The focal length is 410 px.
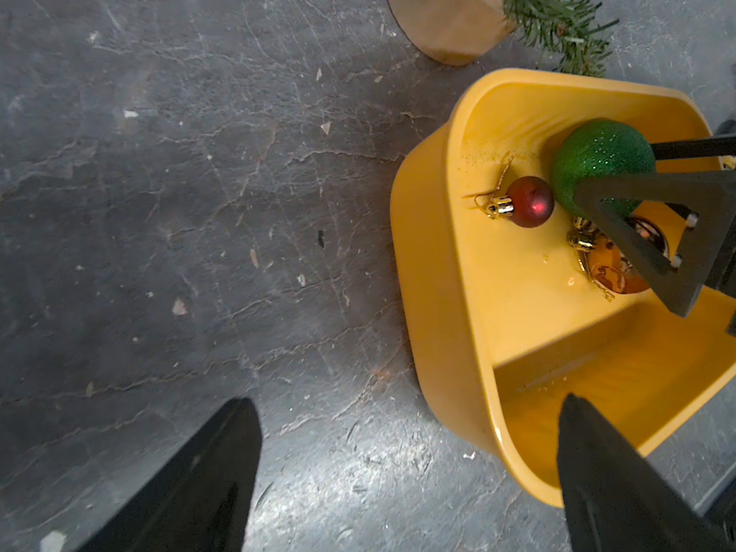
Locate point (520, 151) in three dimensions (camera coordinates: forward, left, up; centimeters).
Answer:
(24.3, -9.4, 7.2)

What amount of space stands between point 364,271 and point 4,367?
127mm

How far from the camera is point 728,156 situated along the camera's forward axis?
0.739 ft

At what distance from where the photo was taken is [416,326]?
0.189 meters

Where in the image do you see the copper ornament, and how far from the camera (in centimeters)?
(609, 279), 26.1 centimeters

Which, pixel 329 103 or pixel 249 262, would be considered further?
pixel 329 103

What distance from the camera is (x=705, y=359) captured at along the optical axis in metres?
0.246

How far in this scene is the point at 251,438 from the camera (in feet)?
0.347

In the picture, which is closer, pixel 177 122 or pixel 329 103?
pixel 177 122

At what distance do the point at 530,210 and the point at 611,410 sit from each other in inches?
4.13

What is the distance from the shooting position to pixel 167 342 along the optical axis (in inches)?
6.11

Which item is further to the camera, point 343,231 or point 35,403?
point 343,231

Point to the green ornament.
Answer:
(603, 159)

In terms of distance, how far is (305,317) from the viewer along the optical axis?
0.593 feet

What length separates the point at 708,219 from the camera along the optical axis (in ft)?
0.574

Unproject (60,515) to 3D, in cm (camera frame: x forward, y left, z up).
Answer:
(13.7, 9.2, -6.6)

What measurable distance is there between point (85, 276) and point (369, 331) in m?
0.111

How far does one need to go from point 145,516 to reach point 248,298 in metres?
0.103

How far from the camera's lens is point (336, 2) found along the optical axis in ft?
0.652
